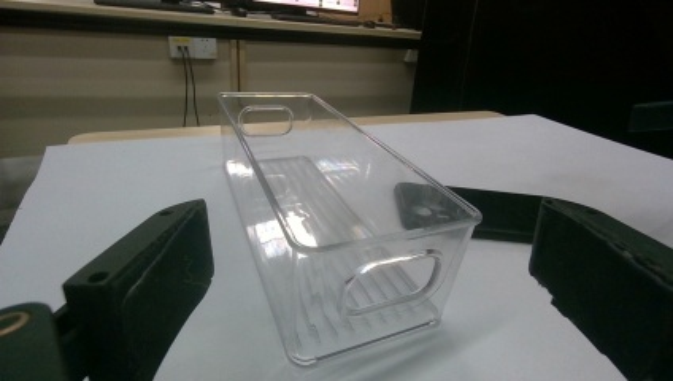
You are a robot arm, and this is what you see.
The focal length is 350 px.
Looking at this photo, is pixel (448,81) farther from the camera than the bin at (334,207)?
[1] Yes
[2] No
1
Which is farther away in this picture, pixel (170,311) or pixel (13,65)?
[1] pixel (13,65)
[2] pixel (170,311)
1
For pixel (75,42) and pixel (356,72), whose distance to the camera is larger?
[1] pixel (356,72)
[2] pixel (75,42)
1
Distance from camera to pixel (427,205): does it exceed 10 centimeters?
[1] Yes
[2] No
1
